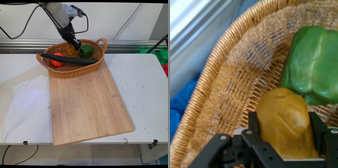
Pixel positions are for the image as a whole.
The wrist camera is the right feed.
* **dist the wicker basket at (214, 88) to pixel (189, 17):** 0.153 m.
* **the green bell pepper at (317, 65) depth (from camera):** 0.228 m.
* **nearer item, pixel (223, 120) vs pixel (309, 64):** Pixel (309, 64).
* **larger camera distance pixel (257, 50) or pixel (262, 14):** Pixel (257, 50).
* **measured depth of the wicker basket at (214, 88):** 0.253 m.
